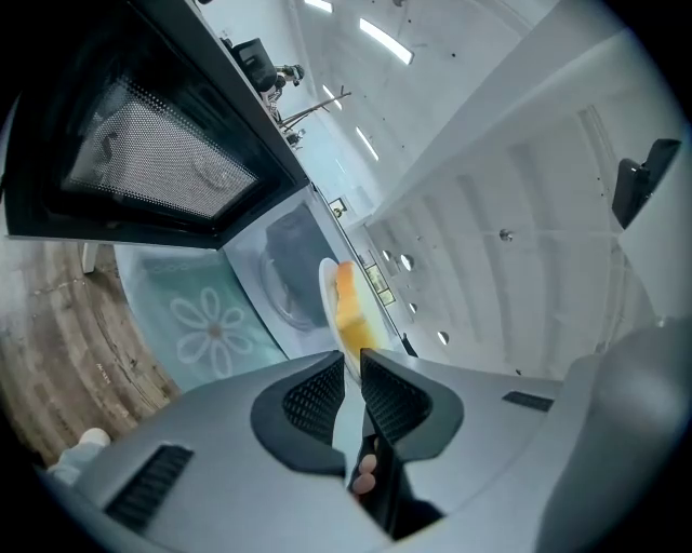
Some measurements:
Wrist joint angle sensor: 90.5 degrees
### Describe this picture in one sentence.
A gripper holds a white plate with a yellow and orange piece of food on it, near an open microwave and a teal surface with a white flower design.

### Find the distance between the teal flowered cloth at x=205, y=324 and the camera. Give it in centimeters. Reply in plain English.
It's about 22.1cm away.

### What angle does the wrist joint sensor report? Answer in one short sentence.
The wrist joint sensor reports 90.5 degrees.

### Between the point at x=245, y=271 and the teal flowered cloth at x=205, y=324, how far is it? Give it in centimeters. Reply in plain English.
About 14.2cm, straight-line.

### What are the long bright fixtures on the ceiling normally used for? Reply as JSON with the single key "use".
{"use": "lighting the room"}

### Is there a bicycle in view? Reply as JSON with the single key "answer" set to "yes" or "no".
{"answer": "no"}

